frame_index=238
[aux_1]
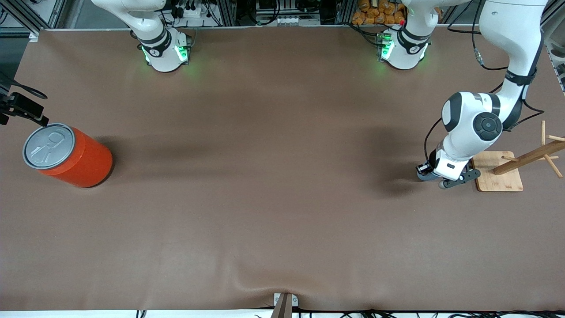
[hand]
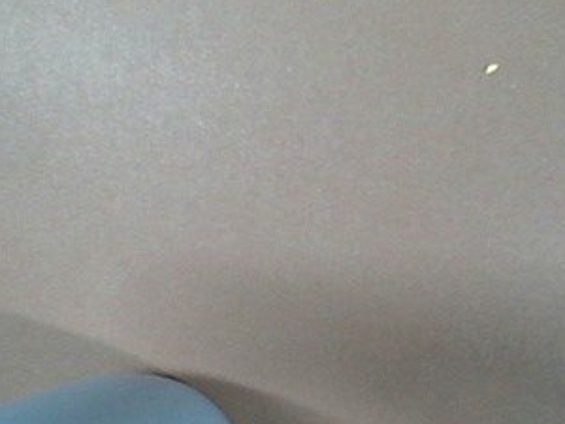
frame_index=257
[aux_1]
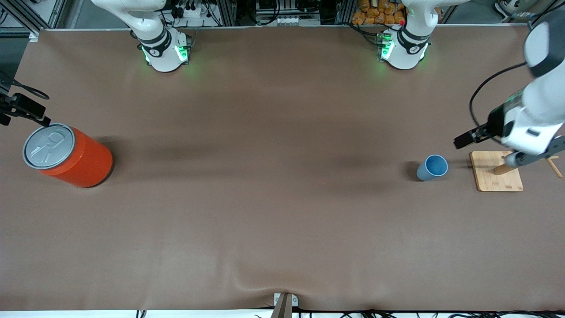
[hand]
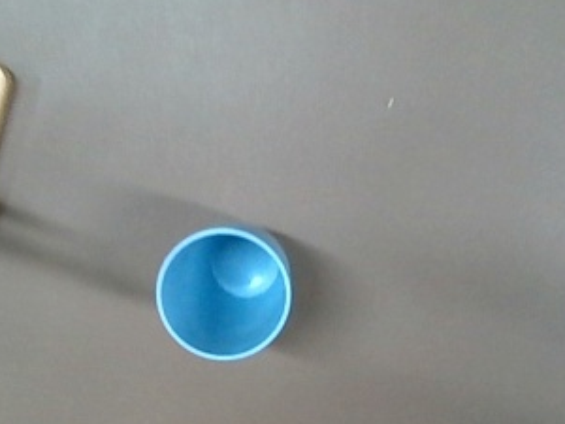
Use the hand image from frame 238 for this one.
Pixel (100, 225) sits 21.0 cm from the camera.
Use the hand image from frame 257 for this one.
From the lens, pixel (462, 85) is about 50.4 cm away.
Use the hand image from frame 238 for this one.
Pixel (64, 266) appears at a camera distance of 21.1 cm.
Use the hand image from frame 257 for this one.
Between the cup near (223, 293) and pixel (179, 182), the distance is 8.4 cm.
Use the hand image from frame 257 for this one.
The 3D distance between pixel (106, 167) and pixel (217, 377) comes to 17.3 cm.
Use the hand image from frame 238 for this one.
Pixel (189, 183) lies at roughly 21.0 cm from the camera.
